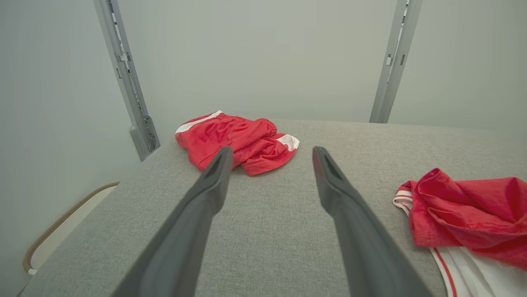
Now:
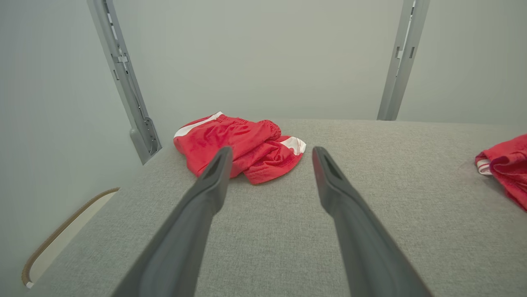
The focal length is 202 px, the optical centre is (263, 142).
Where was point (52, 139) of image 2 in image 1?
[56, 133]
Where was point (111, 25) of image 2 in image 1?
[115, 24]
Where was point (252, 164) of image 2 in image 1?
[249, 157]
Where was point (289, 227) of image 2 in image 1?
[282, 212]
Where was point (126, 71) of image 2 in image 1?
[128, 70]
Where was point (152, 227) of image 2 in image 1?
[157, 211]
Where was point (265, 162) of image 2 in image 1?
[261, 156]
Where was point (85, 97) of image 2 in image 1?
[88, 93]
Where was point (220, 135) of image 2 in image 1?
[219, 131]
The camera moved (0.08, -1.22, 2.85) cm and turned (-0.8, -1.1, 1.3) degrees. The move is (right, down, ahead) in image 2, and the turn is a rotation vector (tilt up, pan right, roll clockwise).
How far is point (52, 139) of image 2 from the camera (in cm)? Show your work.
Same point in image 1: (56, 133)
Lens distortion: too large to triangulate
Depth by eye ≈ 47.8 cm
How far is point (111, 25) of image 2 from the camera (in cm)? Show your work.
Same point in image 1: (115, 24)
Lens distortion: too large to triangulate
Depth by eye ≈ 68.3 cm
